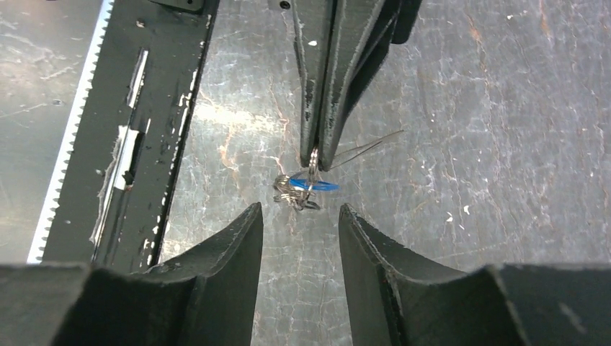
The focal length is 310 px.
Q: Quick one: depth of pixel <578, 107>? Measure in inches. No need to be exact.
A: I'd say 16 in.
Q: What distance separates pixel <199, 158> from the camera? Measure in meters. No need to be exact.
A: Somewhere near 0.36 m.
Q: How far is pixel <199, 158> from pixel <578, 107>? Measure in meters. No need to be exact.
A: 0.49 m
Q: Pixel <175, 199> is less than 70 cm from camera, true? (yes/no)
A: yes
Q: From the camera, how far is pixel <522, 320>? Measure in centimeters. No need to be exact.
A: It's about 3 cm away.
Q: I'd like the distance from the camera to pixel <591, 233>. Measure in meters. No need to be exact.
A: Looks like 0.39 m.
